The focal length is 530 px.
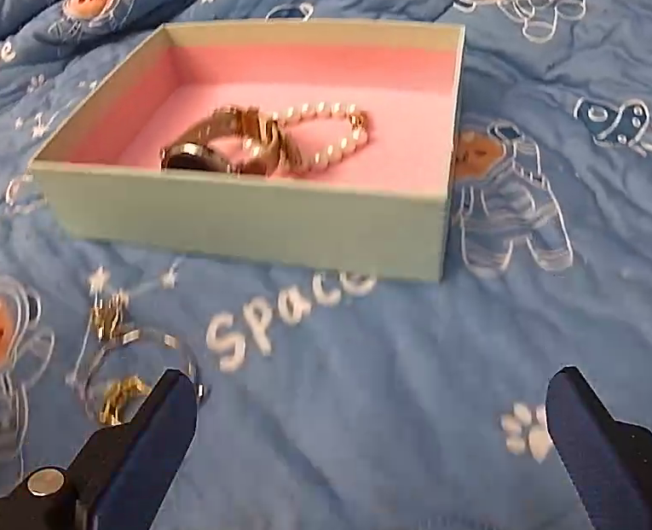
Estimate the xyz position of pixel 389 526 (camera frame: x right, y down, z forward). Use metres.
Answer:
(0.019, 0.086, 0.156)

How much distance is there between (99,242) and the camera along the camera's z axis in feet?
0.828

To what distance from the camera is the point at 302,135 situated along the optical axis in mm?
291

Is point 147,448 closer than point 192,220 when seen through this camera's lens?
Yes

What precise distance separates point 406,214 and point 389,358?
0.054m

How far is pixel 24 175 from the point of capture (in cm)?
29.8

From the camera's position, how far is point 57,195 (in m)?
0.235

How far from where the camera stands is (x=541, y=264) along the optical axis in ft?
0.700

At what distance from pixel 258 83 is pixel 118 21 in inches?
6.85

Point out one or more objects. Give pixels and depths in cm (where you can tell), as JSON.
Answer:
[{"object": "white pearl bracelet", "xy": [329, 137]}, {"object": "watch", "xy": [221, 147]}, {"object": "pale green box", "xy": [242, 214], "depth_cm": 20.8}]

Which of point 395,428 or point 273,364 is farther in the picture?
point 273,364

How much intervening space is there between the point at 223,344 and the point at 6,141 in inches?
9.98

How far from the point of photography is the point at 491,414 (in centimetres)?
17.6

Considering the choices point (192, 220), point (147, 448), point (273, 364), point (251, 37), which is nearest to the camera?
point (147, 448)

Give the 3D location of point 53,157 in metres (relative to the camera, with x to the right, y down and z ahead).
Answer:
(-0.141, -0.052, 0.239)

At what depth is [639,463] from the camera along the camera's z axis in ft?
0.231

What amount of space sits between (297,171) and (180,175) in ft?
0.254

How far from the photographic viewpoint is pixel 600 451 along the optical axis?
0.079m
